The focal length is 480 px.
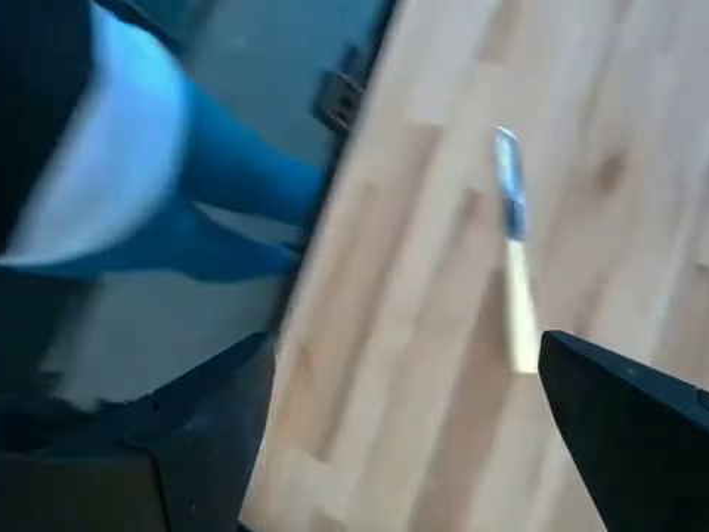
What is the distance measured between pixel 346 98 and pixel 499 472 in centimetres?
37.4

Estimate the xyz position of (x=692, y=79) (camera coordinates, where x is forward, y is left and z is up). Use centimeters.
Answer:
(37.5, -27.3, 15.1)

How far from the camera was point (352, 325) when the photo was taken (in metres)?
0.461

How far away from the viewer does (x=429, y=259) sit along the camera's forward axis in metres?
0.441

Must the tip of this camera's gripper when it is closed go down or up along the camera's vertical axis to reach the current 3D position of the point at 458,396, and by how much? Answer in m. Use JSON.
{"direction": "down", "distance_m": 0.091}

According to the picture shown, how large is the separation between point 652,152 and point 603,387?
1.219 ft

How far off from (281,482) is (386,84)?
0.417m

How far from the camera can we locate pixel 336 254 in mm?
488

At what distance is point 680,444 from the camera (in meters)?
0.065

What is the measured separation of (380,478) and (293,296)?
0.641ft

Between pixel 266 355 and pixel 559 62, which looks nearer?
pixel 266 355

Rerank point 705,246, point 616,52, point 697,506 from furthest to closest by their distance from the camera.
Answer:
point 616,52, point 705,246, point 697,506

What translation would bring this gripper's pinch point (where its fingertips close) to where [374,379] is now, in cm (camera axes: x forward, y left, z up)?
(33.0, -0.5, -8.5)

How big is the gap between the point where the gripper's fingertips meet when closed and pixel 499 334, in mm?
310

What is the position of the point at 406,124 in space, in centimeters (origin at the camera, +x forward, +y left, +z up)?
(48.6, -5.4, 14.4)

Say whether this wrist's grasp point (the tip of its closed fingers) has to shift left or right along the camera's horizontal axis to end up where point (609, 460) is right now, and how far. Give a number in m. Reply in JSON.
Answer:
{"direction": "right", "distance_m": 0.031}

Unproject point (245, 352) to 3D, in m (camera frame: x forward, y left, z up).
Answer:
(0.094, 0.021, -0.017)

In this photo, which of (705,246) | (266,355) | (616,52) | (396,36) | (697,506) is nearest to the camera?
(697,506)

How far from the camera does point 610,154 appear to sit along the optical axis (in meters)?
0.390

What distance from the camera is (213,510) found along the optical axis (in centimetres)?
7.5

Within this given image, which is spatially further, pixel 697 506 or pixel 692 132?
pixel 692 132

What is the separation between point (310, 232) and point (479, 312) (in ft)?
0.650

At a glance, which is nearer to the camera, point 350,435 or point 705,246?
point 705,246

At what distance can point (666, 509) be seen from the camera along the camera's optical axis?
68mm

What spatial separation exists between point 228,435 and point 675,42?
473mm

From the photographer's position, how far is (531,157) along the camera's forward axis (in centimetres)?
42.0

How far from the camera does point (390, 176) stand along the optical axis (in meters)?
0.480
